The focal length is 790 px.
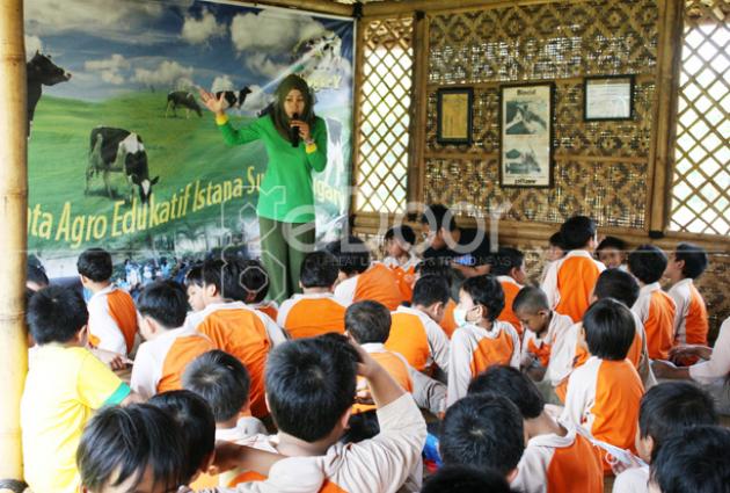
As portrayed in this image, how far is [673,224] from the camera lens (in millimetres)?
5445

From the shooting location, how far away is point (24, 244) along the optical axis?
6.67ft

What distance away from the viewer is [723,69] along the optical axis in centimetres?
519

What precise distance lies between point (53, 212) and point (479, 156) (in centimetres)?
315

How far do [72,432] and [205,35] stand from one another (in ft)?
13.8

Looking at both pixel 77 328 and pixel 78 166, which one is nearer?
pixel 77 328

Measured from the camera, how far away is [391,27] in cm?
657

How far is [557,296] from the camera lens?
4.47 metres

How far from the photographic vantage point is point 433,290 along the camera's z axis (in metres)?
3.43

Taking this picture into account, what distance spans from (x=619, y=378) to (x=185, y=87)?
4.06 metres

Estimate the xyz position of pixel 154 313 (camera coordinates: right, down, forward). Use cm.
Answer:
(-74, 24, 277)

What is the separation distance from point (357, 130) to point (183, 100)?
1693 mm

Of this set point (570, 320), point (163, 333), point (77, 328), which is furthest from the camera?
point (570, 320)

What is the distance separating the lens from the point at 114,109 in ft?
17.2

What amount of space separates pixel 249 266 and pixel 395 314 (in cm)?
68

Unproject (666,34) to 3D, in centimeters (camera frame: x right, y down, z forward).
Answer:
(202, -142, 529)

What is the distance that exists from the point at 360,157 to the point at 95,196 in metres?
2.46

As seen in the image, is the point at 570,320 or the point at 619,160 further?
the point at 619,160

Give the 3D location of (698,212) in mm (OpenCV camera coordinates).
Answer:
(2245, -226, 5316)

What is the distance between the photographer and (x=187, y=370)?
6.91 ft

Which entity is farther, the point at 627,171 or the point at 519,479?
the point at 627,171

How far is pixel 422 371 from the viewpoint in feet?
11.4

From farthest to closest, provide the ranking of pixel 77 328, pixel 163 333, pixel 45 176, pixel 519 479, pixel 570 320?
1. pixel 45 176
2. pixel 570 320
3. pixel 163 333
4. pixel 77 328
5. pixel 519 479
